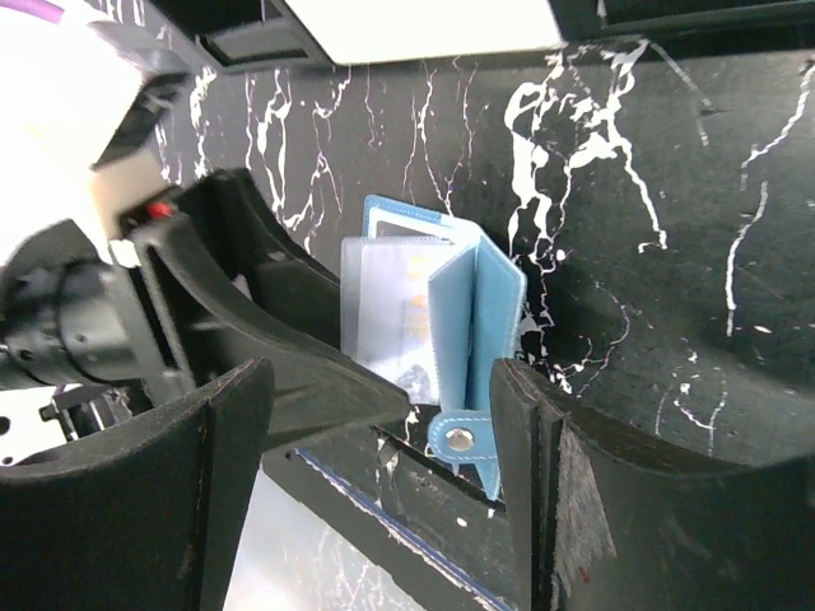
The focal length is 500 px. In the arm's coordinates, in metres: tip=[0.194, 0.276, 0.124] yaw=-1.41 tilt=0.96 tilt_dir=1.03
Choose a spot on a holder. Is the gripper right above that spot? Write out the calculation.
Holder: at (474, 325)
Going straight down, the gripper lands at: (501, 320)
Offset right in the image ≈ -0.023 m
Offset up in the image ≈ -0.011 m
Image right, in the arm's axes = (cos(yaw), sin(yaw)) = (cos(-1.41), sin(-1.41)) = (0.160, -0.987)
Image up, in the arm's axes = (-sin(yaw), cos(yaw)) = (0.987, 0.160)
Move = offset right · image right + offset up · image up = -0.023 · (0.160, -0.987) + (-0.011) · (0.987, 0.160) = (-0.015, 0.021) m
New position = tip + move = (0.194, 0.276) + (-0.015, 0.021) = (0.179, 0.297) m
Distance to move = √((-0.015)² + 0.021²) = 0.026 m
Lined up (within 0.02 m)? 0.026 ≥ 0.02, so no
